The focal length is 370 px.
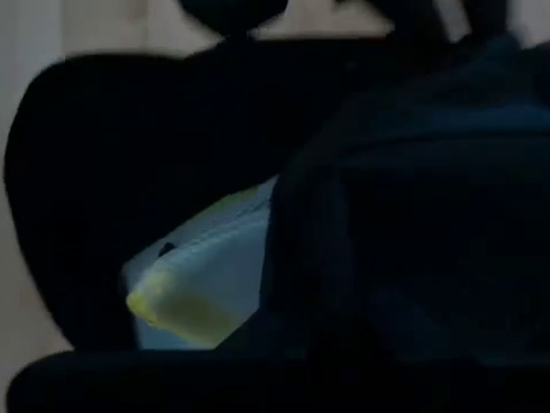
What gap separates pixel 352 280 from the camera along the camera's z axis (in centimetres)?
8.6

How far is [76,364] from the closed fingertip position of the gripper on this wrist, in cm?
8.0

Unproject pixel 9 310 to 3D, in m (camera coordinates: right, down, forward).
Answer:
(-0.242, 0.095, 0.344)

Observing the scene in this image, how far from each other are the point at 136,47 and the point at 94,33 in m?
0.044

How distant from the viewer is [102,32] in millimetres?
357

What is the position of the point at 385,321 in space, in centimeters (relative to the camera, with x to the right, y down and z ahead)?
(2.0, 2.1, 6.6)

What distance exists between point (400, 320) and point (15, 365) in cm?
39.4

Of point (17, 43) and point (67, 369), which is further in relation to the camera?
point (17, 43)

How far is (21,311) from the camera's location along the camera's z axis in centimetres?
34.3

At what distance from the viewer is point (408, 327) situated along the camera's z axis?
6.4 centimetres

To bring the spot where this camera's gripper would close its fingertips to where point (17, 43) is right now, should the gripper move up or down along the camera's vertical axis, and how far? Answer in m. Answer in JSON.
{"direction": "up", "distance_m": 0.176}

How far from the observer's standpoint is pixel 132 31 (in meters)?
0.354

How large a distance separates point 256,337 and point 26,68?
1.341ft

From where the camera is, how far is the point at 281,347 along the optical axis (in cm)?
5.9

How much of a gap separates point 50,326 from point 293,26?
0.351 m

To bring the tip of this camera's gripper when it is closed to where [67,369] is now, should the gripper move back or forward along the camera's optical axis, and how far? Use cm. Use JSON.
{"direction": "back", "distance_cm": 7.3}

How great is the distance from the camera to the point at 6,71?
0.362 meters

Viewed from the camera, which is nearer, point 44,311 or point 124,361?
point 124,361

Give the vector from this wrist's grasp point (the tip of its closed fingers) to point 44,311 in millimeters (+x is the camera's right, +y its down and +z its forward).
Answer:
(-224, 76, 233)

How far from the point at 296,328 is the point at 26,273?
366 millimetres

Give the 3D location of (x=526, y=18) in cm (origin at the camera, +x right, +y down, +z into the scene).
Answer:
(22.8, -17.0, 32.6)

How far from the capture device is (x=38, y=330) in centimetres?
34.0

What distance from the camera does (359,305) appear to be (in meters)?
0.074

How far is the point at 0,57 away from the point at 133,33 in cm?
13.1
